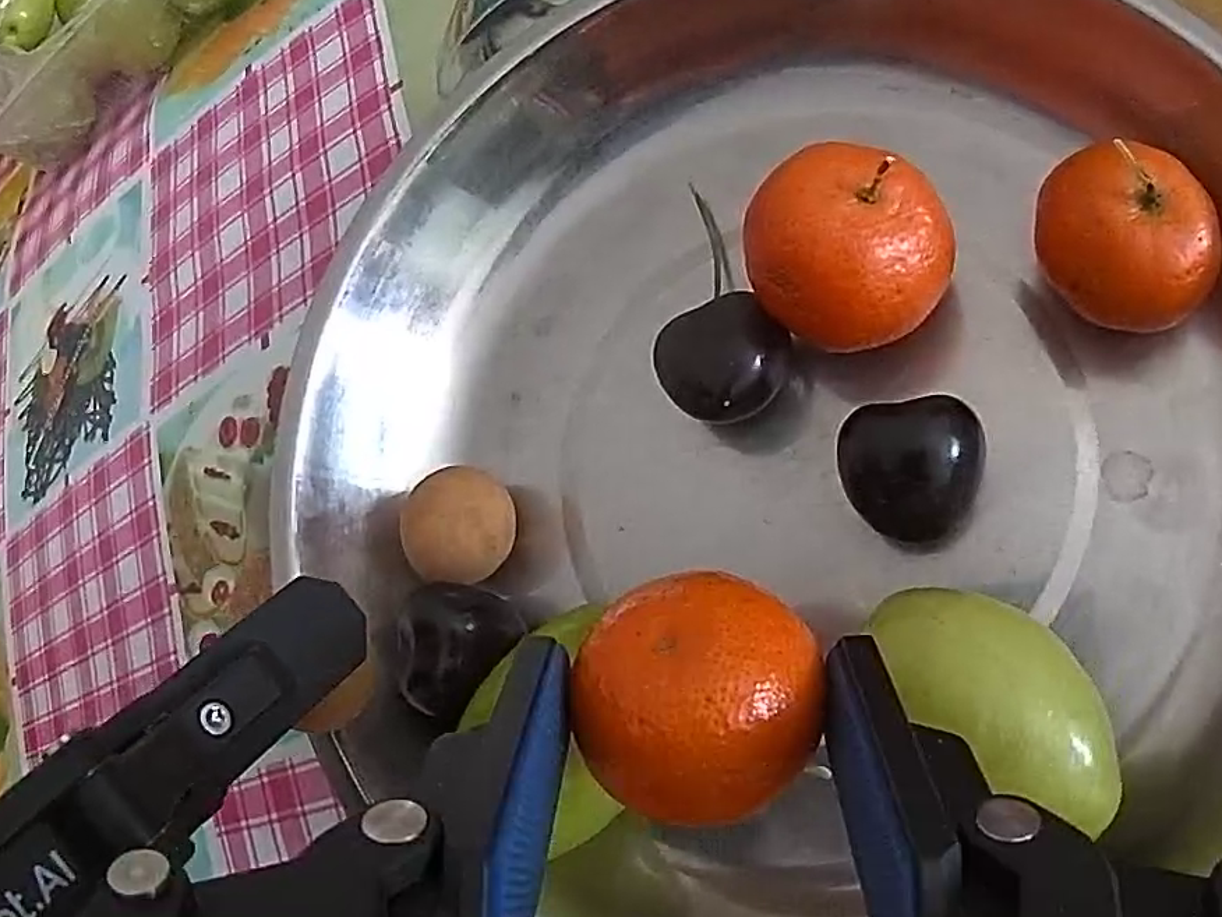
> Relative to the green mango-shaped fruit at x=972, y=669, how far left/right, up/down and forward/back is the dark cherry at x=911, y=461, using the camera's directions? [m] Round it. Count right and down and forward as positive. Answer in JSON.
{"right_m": 0.00, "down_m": -0.03, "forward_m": 0.02}
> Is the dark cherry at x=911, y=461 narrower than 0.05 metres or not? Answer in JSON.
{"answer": true}
